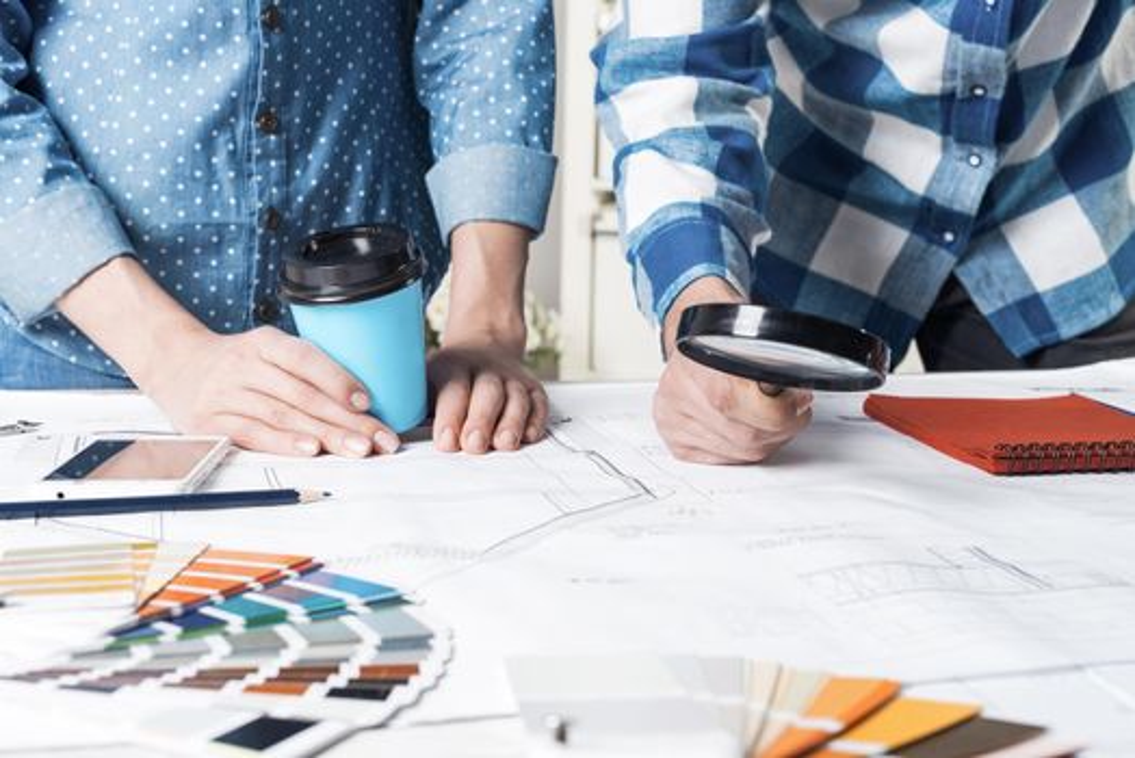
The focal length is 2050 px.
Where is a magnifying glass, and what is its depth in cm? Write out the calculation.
Position in the image: (783, 347)
Edge pixels: (679, 330), (886, 367)
Span in pixels = √((886 − 679)² + (367 − 330)²) = 210 px
Physical span ≈ 11.4 cm
Distance = focal length × physical span / span in pixels = 2050 × 11.4 / 210 = 111.3 cm
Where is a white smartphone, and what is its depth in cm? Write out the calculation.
Position in the image: (135, 466)
Edge pixels: (33, 486), (228, 449)
Span in pixels = √((228 − 33)² + (486 − 449)²) = 198 px
Physical span ≈ 11.5 cm
Distance = focal length × physical span / span in pixels = 2050 × 11.5 / 198 = 119.1 cm
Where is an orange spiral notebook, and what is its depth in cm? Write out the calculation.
Position in the image: (1016, 432)
Edge pixels: (867, 414), (1133, 445)
Span in pixels = √((1133 − 867)² + (445 − 414)²) = 268 px
Physical span ≈ 17.0 cm
Distance = focal length × physical span / span in pixels = 2050 × 17.0 / 268 = 130.0 cm
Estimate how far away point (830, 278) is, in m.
1.708
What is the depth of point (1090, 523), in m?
1.135
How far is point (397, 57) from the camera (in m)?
1.566
